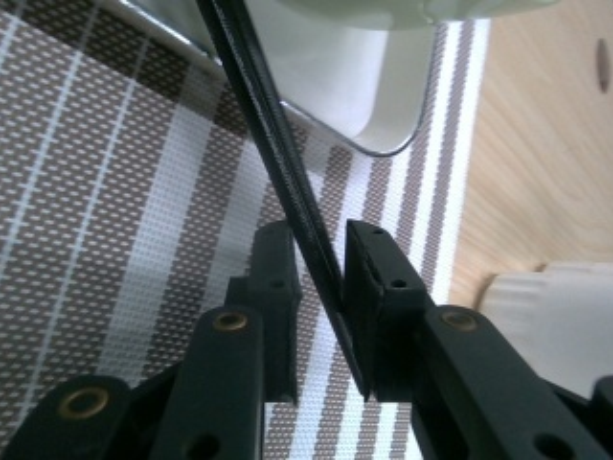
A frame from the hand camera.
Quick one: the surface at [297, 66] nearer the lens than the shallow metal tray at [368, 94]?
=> Yes.
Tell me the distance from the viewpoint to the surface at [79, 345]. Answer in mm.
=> I'd say 91 mm.
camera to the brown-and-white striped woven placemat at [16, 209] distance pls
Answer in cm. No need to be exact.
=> Looks like 8 cm.
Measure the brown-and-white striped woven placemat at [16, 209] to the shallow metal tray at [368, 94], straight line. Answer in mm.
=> I get 120 mm.
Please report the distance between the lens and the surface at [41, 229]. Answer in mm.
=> I'd estimate 85 mm.
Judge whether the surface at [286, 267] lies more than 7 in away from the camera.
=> No.
